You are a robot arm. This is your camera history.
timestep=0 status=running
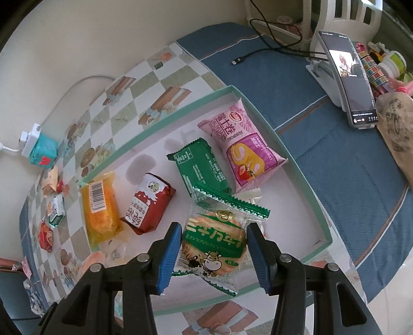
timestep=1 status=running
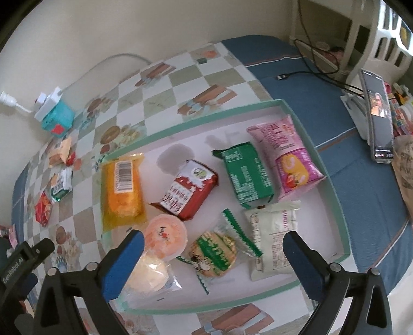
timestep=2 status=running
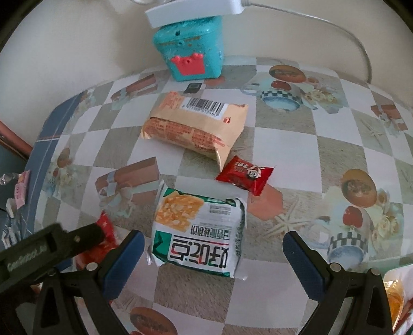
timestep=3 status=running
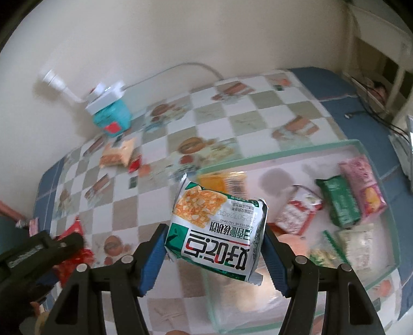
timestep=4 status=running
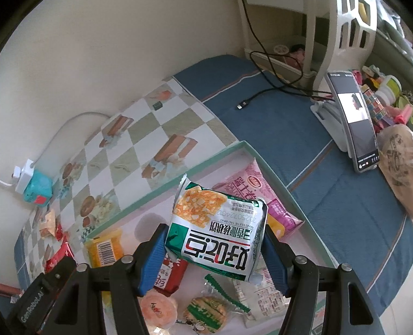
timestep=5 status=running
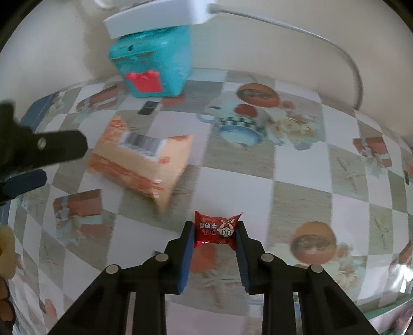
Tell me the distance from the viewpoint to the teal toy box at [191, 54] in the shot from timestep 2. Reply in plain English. Seen from the camera, the teal toy box at [191, 54] in the shot from timestep 2 lies at a depth of 6.6 in.
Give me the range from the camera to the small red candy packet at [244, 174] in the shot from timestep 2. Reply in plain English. The distance between the lens and the small red candy packet at [244, 174] in the shot from timestep 2 is 4.9 in.
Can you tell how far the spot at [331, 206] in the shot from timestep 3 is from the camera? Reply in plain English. Seen from the camera, the spot at [331, 206] in the shot from timestep 3 lies at a depth of 6.9 in.
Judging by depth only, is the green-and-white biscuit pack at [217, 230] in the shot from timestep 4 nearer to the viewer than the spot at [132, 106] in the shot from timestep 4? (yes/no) Yes
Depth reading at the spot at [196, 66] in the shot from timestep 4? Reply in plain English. The depth of the spot at [196, 66] in the shot from timestep 4 is 15.6 in.
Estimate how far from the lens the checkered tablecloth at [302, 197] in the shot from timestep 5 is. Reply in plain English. Measured from the camera, the checkered tablecloth at [302, 197] in the shot from timestep 5 is 5.2 in away.
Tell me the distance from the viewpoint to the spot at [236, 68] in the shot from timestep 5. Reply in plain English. Relative to the camera, the spot at [236, 68] in the shot from timestep 5 sits at a depth of 8.0 in.
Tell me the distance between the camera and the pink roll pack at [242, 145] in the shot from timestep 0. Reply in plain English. The range from the camera to the pink roll pack at [242, 145] in the shot from timestep 0 is 6.5 in.
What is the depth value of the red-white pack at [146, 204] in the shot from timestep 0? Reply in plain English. Measured from the camera, the red-white pack at [146, 204] in the shot from timestep 0 is 7.2 in away.
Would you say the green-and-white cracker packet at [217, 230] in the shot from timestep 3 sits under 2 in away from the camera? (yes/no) No
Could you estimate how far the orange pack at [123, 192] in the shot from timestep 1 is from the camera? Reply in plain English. The distance from the camera to the orange pack at [123, 192] in the shot from timestep 1 is 7.3 in.
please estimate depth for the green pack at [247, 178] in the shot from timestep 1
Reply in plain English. The range from the camera to the green pack at [247, 178] in the shot from timestep 1 is 7.0 in.
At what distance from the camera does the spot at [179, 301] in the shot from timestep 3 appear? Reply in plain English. The spot at [179, 301] in the shot from timestep 3 lies at roughly 6.9 in from the camera.
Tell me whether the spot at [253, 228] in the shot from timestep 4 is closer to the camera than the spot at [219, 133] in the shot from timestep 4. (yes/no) Yes
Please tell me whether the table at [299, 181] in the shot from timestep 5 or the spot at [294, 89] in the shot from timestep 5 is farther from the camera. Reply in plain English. As for the table at [299, 181] in the shot from timestep 5 and the spot at [294, 89] in the shot from timestep 5, the farther away is the spot at [294, 89] in the shot from timestep 5.
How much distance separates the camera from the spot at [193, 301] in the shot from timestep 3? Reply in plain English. The spot at [193, 301] in the shot from timestep 3 lies at roughly 6.8 in from the camera.
